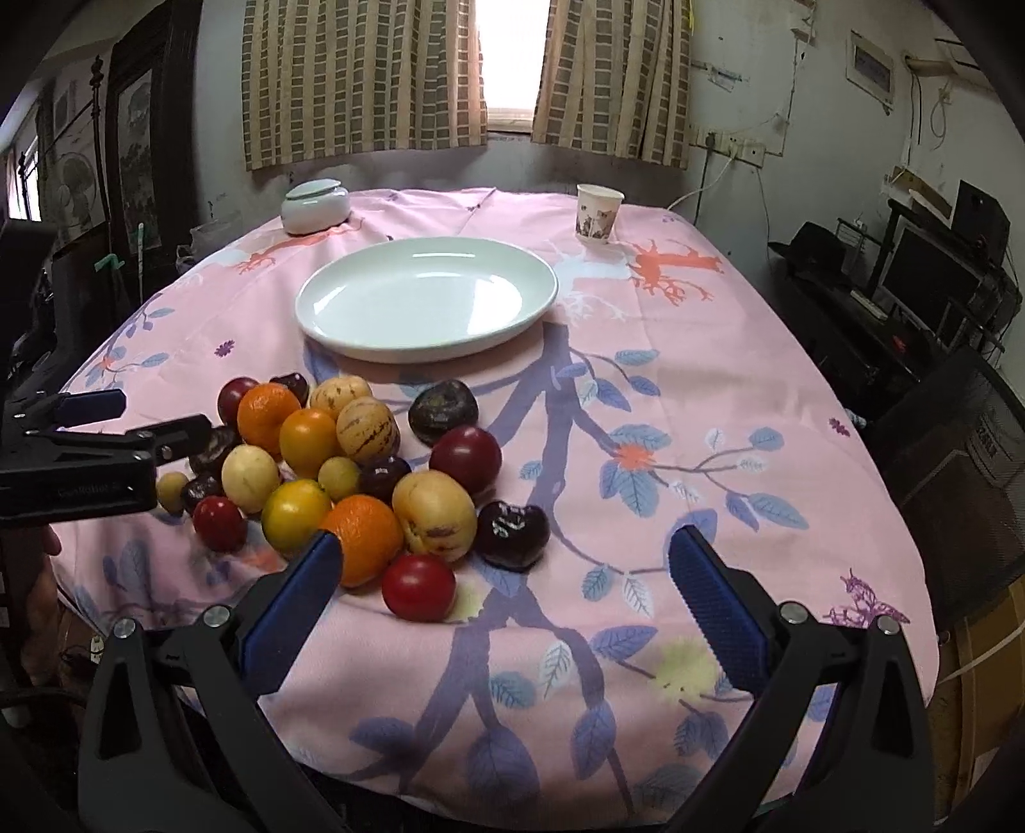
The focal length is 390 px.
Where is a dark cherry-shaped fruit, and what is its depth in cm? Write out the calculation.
Pixel: (510, 539)
Edge pixels: (506, 569), (517, 506)
Size in pixels = √((517 - 506)² + (569 - 506)²) = 64 px
True size ≈ 3.1 cm
Depth = focal length · true size / size in pixels = 390 · 3.1 / 64 = 18.9 cm
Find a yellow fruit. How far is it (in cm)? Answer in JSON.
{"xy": [296, 507], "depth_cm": 16.9}
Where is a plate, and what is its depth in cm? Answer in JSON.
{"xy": [421, 299], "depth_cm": 38.1}
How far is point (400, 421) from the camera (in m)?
0.263
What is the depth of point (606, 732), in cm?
11.8
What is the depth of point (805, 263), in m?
0.897
